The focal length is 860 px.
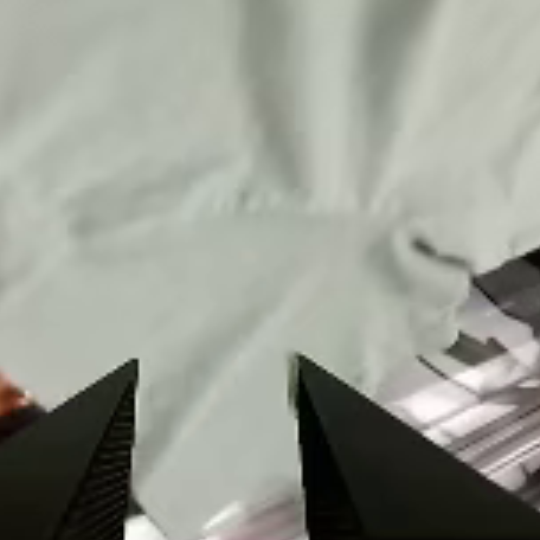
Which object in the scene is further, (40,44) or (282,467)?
(282,467)

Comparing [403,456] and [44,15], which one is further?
[44,15]

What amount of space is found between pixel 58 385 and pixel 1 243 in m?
0.07

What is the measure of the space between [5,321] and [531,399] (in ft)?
1.45

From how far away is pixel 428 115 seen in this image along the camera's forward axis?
324mm

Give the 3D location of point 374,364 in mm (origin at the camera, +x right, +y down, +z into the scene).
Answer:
(50, 45, 410)

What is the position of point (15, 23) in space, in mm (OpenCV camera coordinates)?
(-61, -59, 199)

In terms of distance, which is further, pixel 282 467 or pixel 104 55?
pixel 282 467

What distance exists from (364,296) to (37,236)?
0.17 meters

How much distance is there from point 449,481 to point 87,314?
199 mm

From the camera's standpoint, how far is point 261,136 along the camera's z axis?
273mm

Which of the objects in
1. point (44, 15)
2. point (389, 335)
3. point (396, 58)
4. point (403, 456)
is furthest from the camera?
point (389, 335)

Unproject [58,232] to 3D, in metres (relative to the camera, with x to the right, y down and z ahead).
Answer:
(-0.061, -0.011, 0.242)

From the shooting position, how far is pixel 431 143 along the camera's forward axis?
337mm

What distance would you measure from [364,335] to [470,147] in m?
0.10

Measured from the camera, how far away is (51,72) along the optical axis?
0.21 metres

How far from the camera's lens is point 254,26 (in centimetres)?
24.7

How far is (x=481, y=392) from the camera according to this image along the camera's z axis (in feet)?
1.75

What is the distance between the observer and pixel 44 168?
0.23m

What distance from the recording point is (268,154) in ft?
0.92

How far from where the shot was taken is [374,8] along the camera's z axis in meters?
0.27

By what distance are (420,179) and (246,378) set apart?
0.11 m

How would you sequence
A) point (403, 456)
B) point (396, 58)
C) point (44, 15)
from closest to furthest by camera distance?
point (403, 456) < point (44, 15) < point (396, 58)
